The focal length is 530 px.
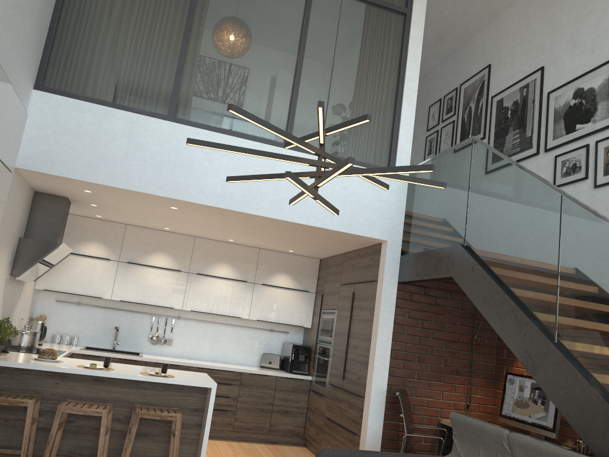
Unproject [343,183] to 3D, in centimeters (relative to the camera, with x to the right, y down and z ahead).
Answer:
(39, -45, 526)

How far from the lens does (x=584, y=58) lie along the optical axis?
5.06 meters

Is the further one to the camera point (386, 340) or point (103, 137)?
point (386, 340)

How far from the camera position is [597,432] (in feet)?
9.09

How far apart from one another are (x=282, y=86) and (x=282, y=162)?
2.60 ft

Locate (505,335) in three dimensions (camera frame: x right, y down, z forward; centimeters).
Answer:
(137, 73, 359)

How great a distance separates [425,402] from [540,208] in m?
2.48

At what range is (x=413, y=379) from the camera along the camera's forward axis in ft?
17.0

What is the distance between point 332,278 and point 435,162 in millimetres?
2235

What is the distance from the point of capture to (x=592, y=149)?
476 cm

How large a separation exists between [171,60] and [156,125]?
2.21 ft

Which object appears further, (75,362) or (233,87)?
(233,87)

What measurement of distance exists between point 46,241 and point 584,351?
183 inches

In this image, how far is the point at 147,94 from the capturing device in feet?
15.9

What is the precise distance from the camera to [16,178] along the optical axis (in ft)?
14.9

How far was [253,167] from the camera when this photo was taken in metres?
5.00

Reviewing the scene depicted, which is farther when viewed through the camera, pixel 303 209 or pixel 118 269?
pixel 118 269

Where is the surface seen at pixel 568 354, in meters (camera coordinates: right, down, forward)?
(1.55, 0.74, 3.11)

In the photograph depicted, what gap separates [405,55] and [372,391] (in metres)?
3.53

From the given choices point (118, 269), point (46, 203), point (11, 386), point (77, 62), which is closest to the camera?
point (11, 386)

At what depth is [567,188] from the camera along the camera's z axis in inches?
195

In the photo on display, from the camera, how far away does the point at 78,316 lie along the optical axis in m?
6.56

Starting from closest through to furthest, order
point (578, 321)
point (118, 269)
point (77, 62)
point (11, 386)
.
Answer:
point (578, 321)
point (11, 386)
point (77, 62)
point (118, 269)
